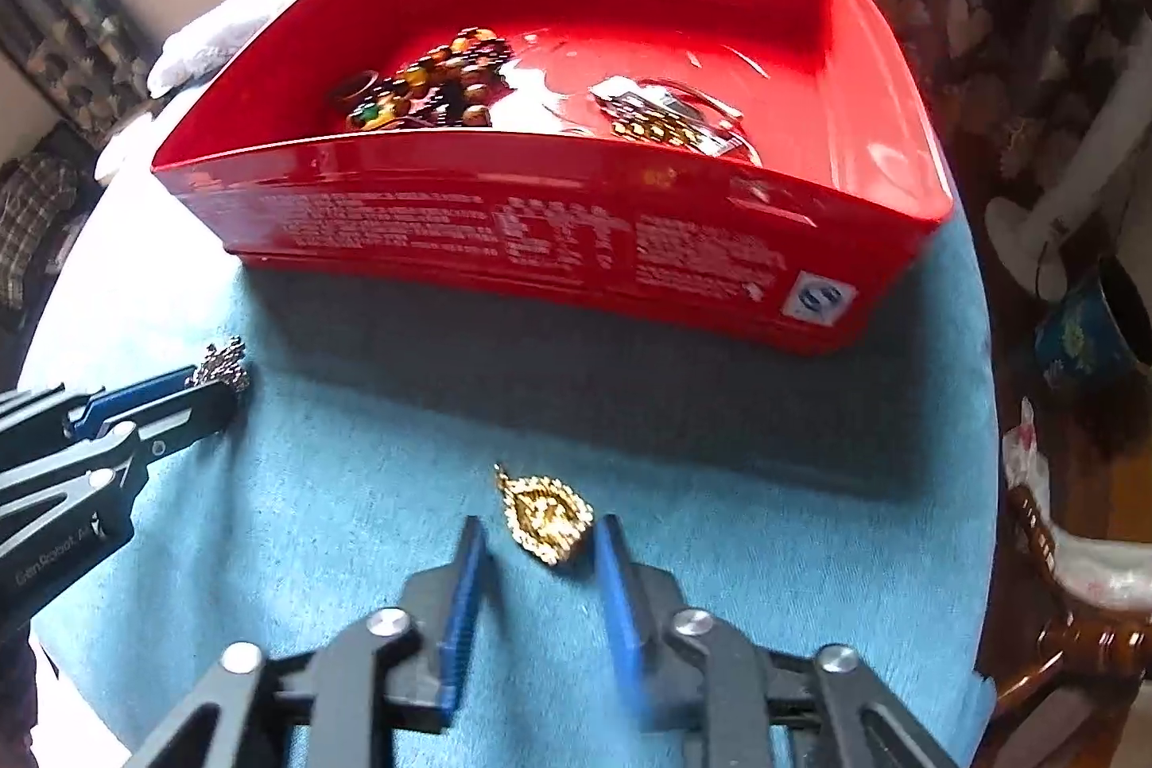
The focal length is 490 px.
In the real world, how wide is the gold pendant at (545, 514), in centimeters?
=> Approx. 2.0 centimeters
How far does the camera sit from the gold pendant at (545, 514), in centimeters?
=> Approx. 12.6 centimeters
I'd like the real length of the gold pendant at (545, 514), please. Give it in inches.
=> Approx. 1.1 inches
